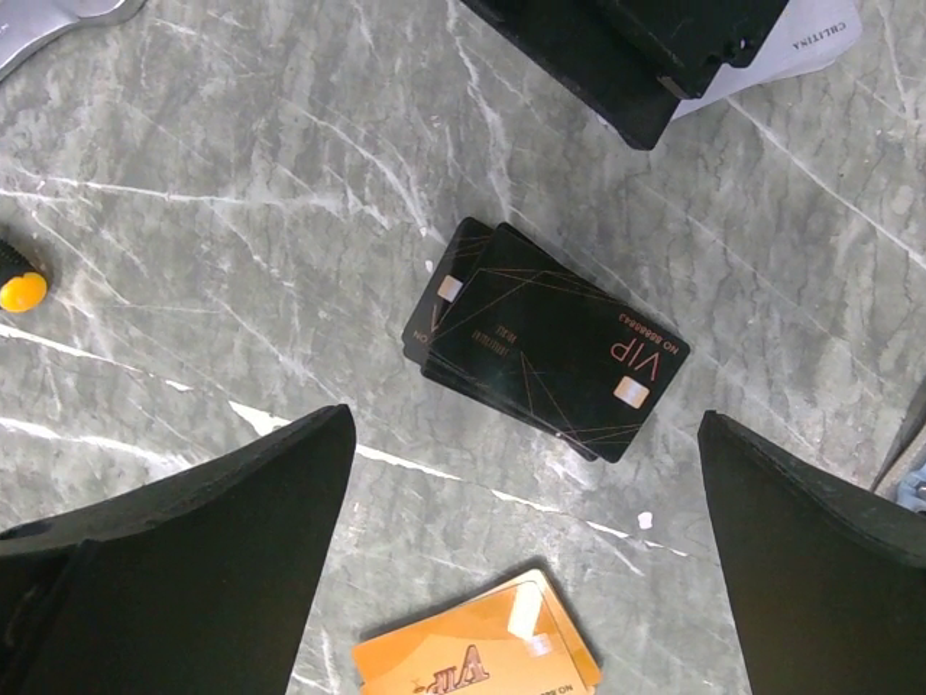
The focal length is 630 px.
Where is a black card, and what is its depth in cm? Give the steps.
Position in the image: (544, 339)
Edges: (460, 287), (652, 406)
Span in the image = √((652 − 460)² + (406 − 287)²) = 226 px
Actual span ≈ 8.5 cm
Distance = focal length × actual span ÷ span in the image = 630 × 8.5 ÷ 226 = 23.7 cm
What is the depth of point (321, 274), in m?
0.248
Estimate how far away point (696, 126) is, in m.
0.227
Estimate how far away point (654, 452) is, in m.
0.243
